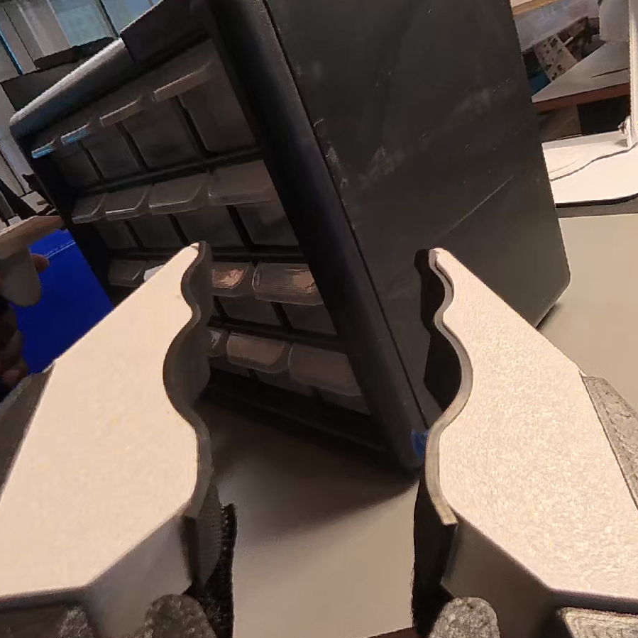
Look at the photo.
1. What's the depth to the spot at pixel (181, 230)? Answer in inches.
Approximately 12.2 inches.
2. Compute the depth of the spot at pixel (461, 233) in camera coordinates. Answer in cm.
Approximately 25.7 centimetres.
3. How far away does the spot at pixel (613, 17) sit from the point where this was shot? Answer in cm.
Approximately 112.1 centimetres.
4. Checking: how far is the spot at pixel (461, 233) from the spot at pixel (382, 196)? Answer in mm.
Approximately 55 millimetres.
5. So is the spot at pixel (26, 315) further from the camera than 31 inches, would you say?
No.
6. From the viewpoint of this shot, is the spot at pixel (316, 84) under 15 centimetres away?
No.
